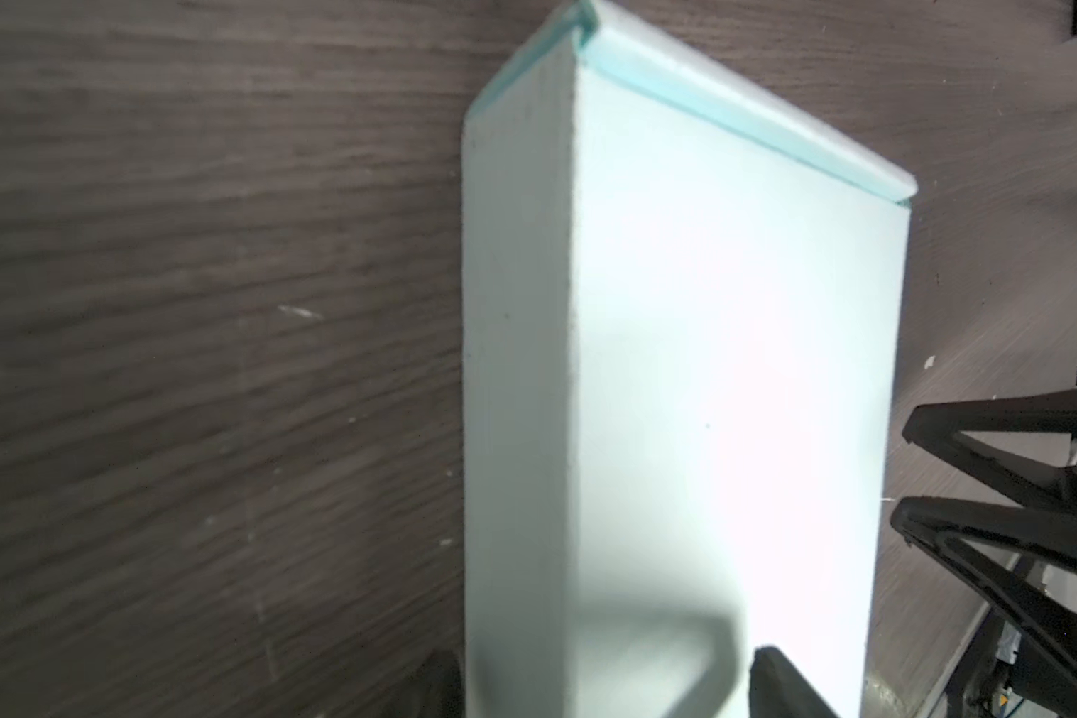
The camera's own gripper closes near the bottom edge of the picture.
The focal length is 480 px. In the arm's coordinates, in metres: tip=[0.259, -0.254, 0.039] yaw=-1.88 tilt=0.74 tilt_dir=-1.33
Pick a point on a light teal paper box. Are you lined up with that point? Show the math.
Light teal paper box: at (685, 229)
Where the gripper would land, going straight down: (596, 679)
Gap right in the image: about 0.005 m
Gap up in the image: about 0.079 m
Image right, in the arm's axes = (cos(yaw), sin(yaw)) = (cos(-1.88), sin(-1.88)) = (-0.304, -0.953)
Image up, in the arm's axes = (-sin(yaw), cos(yaw)) = (0.953, -0.304)
Move = gap right * image right + gap up * image up = 0.005 * (-0.304, -0.953) + 0.079 * (0.953, -0.304) = (0.074, -0.029) m
New position = tip + move = (0.259, -0.254) + (0.074, -0.029) = (0.333, -0.283) m
Length of the move = sqrt(0.074^2 + (-0.029)^2) = 0.079 m
Lined up (within 0.02 m)? 0.079 >= 0.02, so no
